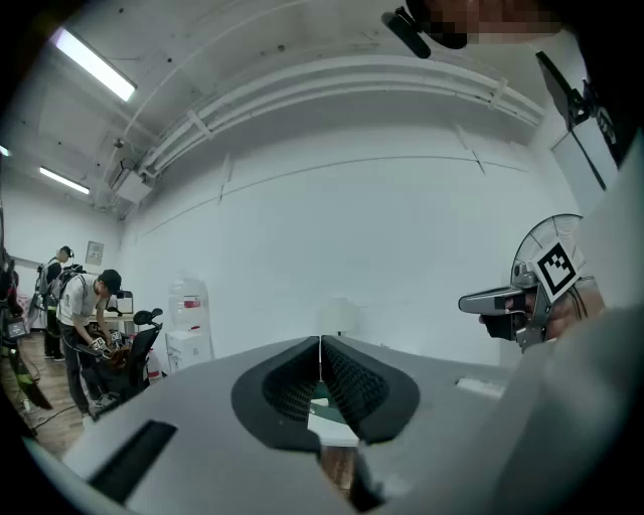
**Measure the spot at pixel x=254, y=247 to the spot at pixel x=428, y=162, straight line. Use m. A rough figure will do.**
1.63 m.

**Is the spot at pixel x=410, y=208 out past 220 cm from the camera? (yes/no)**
No.

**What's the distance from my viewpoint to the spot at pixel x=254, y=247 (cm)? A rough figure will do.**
118 cm.

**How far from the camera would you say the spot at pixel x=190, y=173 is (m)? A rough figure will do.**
1.74 m.

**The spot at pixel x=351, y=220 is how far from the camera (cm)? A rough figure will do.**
104 cm.

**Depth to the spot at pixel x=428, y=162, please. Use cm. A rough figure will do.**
101 cm.

